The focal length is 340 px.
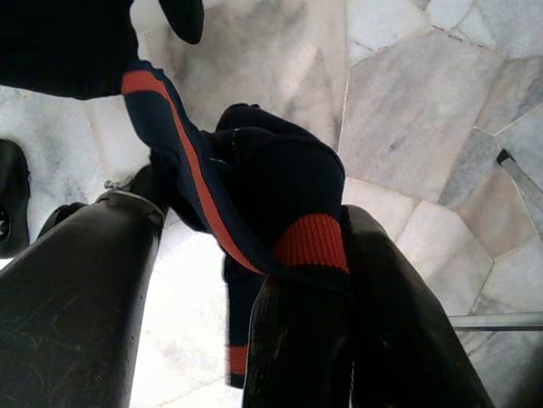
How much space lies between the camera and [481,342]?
799 mm

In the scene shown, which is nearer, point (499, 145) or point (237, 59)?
point (237, 59)

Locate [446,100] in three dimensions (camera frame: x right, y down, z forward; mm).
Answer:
(345, -197, 676)

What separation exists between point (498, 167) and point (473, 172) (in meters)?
0.06

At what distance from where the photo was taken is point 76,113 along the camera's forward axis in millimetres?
563

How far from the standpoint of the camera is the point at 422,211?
0.71 m

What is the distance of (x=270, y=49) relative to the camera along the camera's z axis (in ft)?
1.96

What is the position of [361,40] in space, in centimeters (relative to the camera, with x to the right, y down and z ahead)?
(16.4, -29.2, 62.5)

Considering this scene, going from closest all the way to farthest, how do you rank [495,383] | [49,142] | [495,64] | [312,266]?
[312,266], [49,142], [495,64], [495,383]

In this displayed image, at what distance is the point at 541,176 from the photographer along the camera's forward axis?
744mm

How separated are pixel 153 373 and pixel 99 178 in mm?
384

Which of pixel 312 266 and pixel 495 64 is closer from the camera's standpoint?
pixel 312 266

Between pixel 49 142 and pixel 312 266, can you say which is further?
pixel 49 142

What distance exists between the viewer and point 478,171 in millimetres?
715

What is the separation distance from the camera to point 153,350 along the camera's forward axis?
652 millimetres

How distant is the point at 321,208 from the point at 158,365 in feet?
2.31

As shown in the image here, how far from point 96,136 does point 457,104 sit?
0.68 metres

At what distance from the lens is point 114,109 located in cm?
57.1

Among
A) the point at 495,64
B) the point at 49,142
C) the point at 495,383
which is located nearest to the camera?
the point at 49,142

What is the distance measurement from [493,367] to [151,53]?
1.00 m

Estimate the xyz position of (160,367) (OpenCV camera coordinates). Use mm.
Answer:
(-213, 320, 661)

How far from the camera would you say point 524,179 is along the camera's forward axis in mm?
678

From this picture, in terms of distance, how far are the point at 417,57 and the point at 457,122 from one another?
0.508ft
